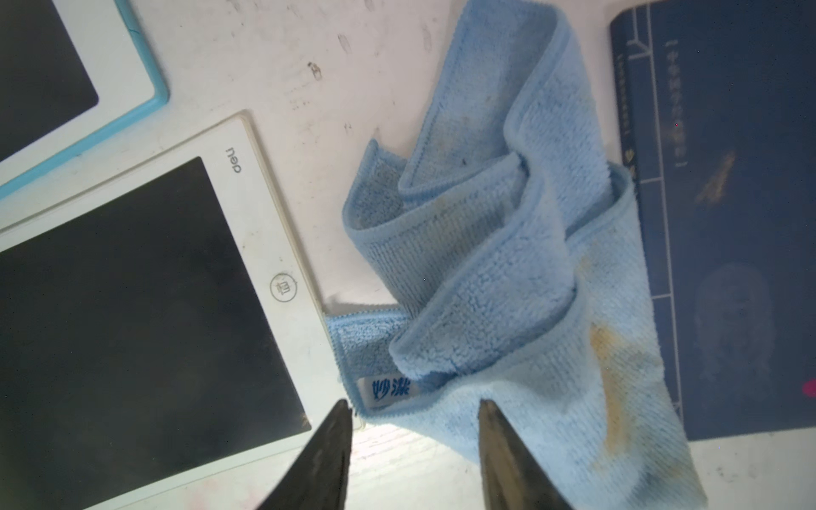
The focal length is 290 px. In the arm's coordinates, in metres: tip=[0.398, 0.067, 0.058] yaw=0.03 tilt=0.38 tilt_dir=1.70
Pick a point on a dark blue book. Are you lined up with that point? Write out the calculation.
Dark blue book: pixel (715, 64)
Where the gripper would land: (414, 351)
Gap right in the image ≈ 0.125 m
Gap up in the image ≈ 0.123 m
Image right, in the arm's axes = (cos(yaw), sin(yaw)) = (cos(0.03), sin(0.03)) = (1.000, 0.030)
Image up, in the arm's axes = (-sin(yaw), cos(yaw)) = (-0.030, 1.000)
Move = gap right × image right + gap up × image up = 0.125 × (1.000, 0.030) + 0.123 × (-0.030, 1.000) = (0.121, 0.127) m
Goal = tip + move = (0.398, 0.067) + (0.121, 0.127) = (0.519, 0.194) m
Distance to move = √(0.121² + 0.127²) = 0.175 m
Lined up (within 0.02 m)? 0.175 ≥ 0.02, so no
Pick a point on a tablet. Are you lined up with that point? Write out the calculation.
Tablet: pixel (168, 369)
Where the gripper would land: (414, 351)
Gap right in the image ≈ -0.128 m
Gap up in the image ≈ -0.012 m
Image right, in the arm's axes = (cos(yaw), sin(yaw)) = (cos(0.03), sin(0.03)) = (1.000, 0.030)
Image up, in the arm's axes = (-sin(yaw), cos(yaw)) = (-0.030, 1.000)
Move = gap right × image right + gap up × image up = -0.128 × (1.000, 0.030) + (-0.012) × (-0.030, 1.000) = (-0.128, -0.016) m
Goal = tip + move = (0.398, 0.067) + (-0.128, -0.016) = (0.270, 0.051) m
Distance to move = √((-0.128)² + (-0.016)²) = 0.129 m
Lined up (within 0.02 m)? 0.129 ≥ 0.02, so no
